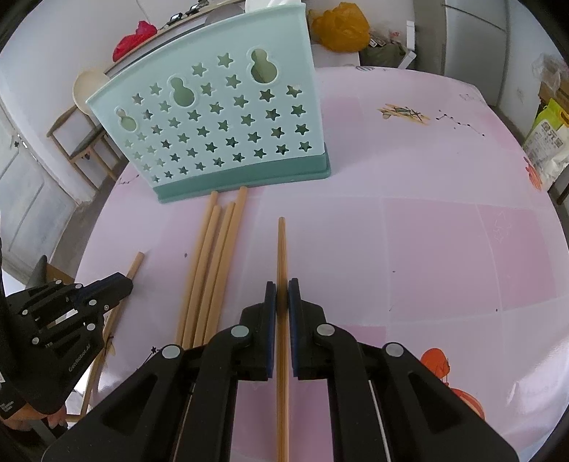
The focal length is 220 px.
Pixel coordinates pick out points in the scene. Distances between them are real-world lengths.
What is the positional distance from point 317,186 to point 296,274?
80 millimetres

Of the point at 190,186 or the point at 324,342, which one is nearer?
the point at 324,342

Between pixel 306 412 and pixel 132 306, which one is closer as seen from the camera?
pixel 306 412

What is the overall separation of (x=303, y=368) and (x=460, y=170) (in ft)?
0.743

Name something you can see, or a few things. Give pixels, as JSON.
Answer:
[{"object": "orange bag", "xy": [337, 26]}]

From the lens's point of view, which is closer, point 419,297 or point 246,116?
point 419,297

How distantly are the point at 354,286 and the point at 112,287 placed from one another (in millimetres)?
188

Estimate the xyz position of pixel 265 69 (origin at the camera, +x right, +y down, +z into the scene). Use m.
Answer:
(-0.011, -0.101, 0.112)

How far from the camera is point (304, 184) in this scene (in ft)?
0.627

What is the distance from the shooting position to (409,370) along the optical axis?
53 mm

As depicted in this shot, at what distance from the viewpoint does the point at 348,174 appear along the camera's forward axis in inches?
7.42

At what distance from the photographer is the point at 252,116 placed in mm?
144

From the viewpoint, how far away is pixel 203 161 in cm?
17.8

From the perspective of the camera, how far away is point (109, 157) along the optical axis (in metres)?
1.350

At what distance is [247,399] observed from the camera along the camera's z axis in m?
0.106

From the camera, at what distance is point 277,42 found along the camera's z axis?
0.314ft

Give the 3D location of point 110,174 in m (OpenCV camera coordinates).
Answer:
(-1.153, -0.383, 1.121)

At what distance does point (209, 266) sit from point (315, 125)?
0.133 metres
